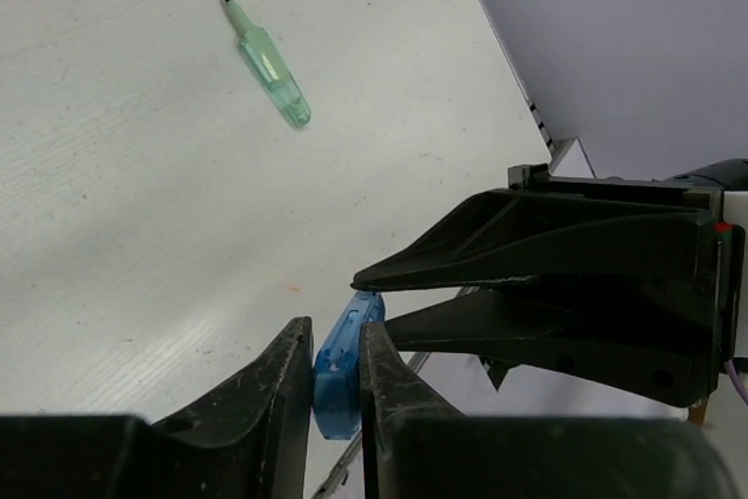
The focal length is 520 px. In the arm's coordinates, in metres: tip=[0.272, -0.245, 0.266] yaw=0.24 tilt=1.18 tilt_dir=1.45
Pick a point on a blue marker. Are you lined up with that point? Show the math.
Blue marker: pixel (335, 377)
Where the gripper would land if lowered vertically: (327, 332)
Gap right in the picture ≈ -0.007 m
Gap up in the picture ≈ -0.013 m
Picture right, in the arm's axes = (cos(yaw), sin(yaw)) = (cos(0.24), sin(0.24)) = (0.971, 0.238)
Picture up, in the arm's axes = (-sin(yaw), cos(yaw)) = (-0.238, 0.971)
Move = gap right × picture right + gap up × picture up = -0.007 × (0.971, 0.238) + (-0.013) × (-0.238, 0.971) = (-0.004, -0.014) m
Goal = tip + move = (0.272, -0.245) + (-0.004, -0.014) = (0.268, -0.259) m
Distance to move = √((-0.004)² + (-0.014)²) = 0.015 m
Lined up (within 0.02 m)? 0.015 < 0.02, so yes
